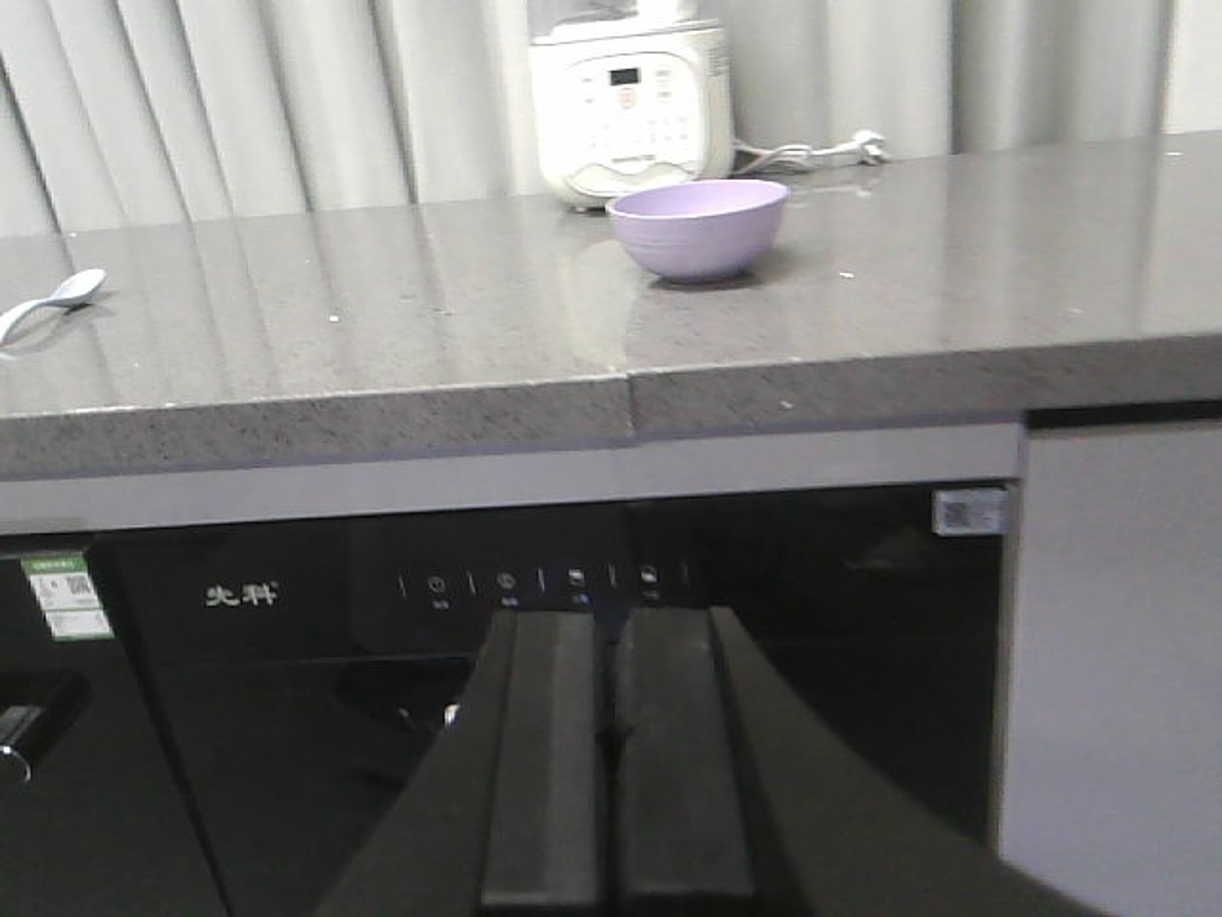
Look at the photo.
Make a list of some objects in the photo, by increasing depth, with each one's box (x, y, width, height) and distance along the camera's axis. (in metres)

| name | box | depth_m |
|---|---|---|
| purple bowl | [607, 180, 182, 103] | 0.651 |
| black oven | [99, 481, 905, 436] | 0.672 |
| white spoon | [0, 269, 105, 75] | 0.828 |
| white rice cooker | [531, 0, 202, 208] | 0.912 |

